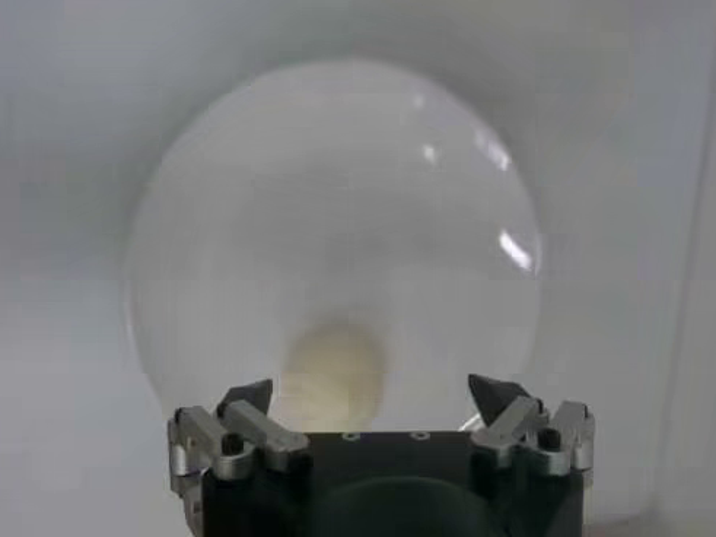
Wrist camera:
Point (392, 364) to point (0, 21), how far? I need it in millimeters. 349 mm
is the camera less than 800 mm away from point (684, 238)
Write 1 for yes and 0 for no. 1
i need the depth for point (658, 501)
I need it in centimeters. 49.2 cm
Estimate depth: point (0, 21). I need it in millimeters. 291 mm
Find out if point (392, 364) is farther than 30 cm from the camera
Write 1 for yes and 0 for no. 1
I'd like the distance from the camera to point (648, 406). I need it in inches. 18.7 in
